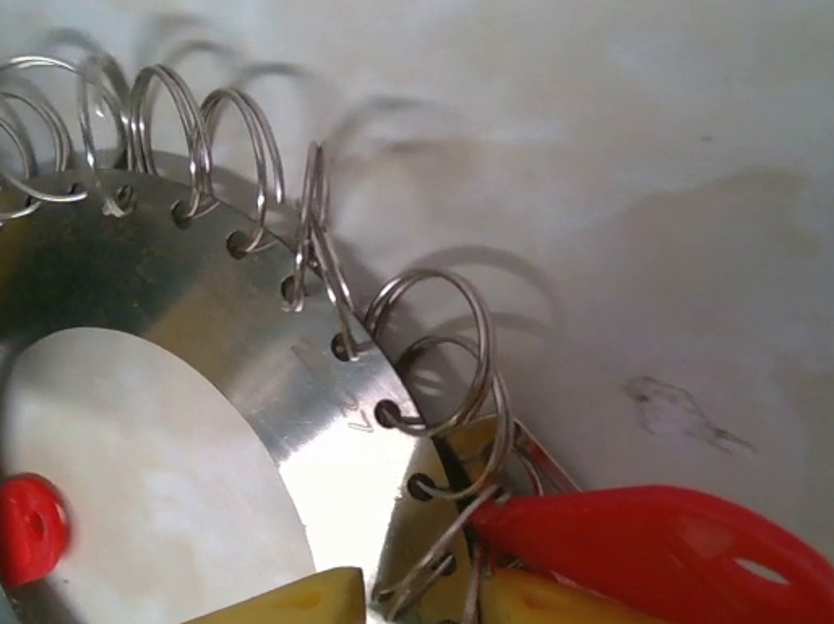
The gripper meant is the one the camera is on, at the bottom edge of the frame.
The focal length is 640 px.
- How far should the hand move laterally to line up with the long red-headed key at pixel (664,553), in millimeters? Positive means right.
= 27
